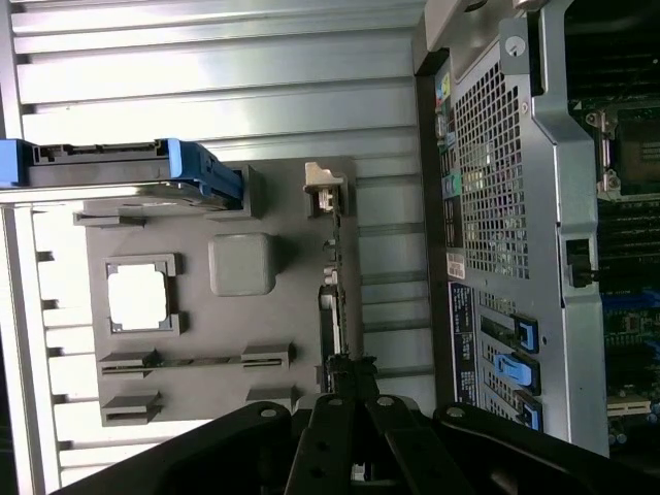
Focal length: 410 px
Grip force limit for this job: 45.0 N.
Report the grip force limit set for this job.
The grip force limit is 45.0 N.

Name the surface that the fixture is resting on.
A slatted, silver metal surface

I need to know which of the point at <112, 45> and the gpu at <330, 299> is farther from the camera.
point at <112, 45>

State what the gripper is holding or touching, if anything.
The gripper's fingertips are at the end of an upright circuit card, but it isn't clear whether they are touching it.

Which one is more in the foreground, the point at <572, 404> or the point at <506, 213>?
point at <572, 404>

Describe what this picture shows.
A robot gripper points down at a grey fixture holding computer parts, with an open metal computer case standing to the right.

